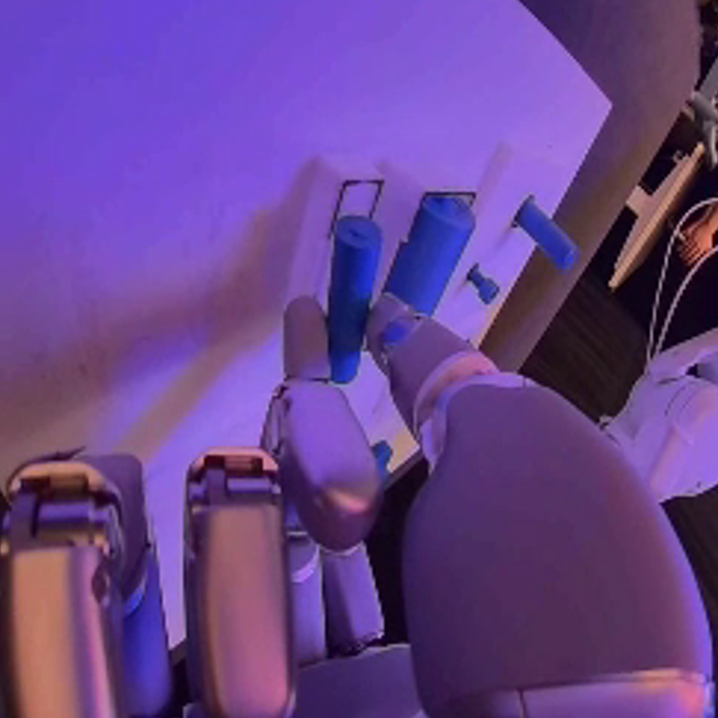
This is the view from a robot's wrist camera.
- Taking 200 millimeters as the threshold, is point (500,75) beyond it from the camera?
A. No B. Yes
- A.
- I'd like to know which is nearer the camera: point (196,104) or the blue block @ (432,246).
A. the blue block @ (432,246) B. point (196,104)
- B.
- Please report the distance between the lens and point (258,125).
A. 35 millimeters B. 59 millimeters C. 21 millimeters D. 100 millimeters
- D.
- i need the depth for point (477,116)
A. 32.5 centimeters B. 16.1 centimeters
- B.
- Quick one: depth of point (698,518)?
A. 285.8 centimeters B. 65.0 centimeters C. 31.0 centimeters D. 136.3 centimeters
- D.
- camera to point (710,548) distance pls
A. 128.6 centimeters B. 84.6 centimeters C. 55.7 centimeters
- A.
